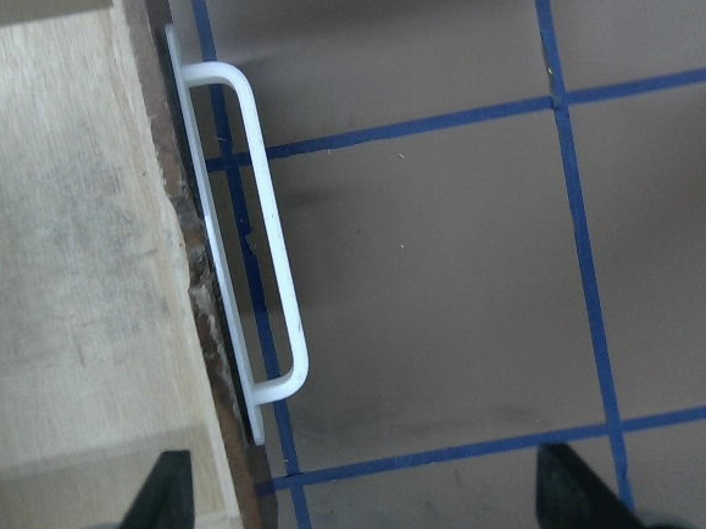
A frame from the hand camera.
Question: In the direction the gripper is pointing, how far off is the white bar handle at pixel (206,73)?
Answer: Around 120 millimeters forward.

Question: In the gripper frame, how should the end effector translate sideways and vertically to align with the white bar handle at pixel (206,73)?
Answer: It's 66 millimeters to the left and 131 millimeters up in the gripper's frame.

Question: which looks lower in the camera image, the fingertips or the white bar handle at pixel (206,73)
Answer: The fingertips are lower in the camera image.

